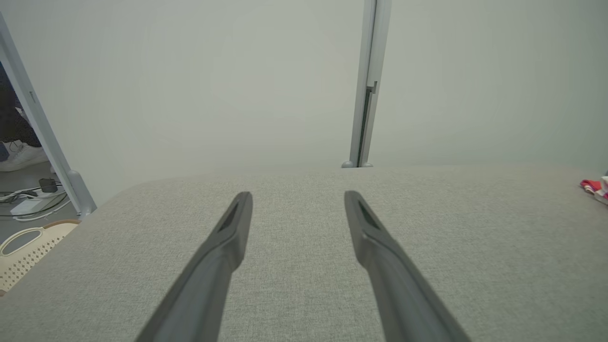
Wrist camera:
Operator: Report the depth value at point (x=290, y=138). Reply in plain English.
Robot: In camera coordinates, point (x=290, y=138) has a depth of 0.777 m.
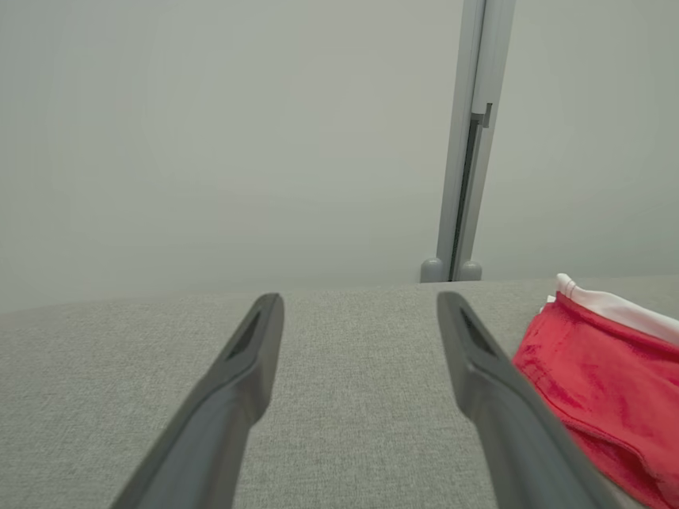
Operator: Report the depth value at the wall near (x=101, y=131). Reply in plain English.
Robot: In camera coordinates, the wall near (x=101, y=131) has a depth of 0.612 m.
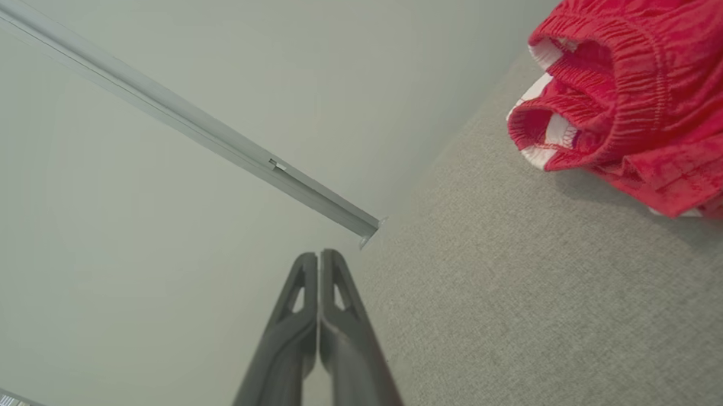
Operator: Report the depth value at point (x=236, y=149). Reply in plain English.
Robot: In camera coordinates, point (x=236, y=149) has a depth of 0.722 m.
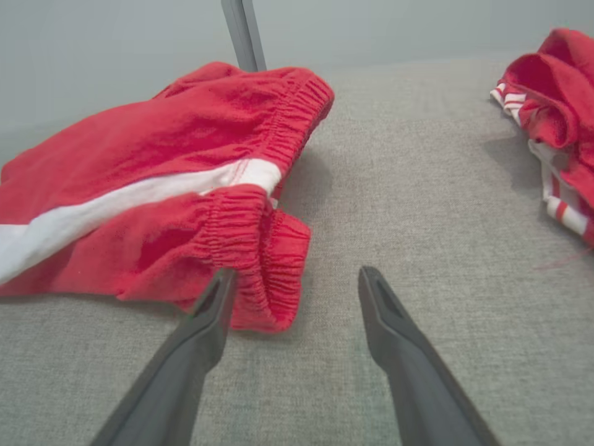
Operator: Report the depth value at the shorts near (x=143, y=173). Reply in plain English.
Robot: In camera coordinates, the shorts near (x=143, y=173) has a depth of 0.142 m.
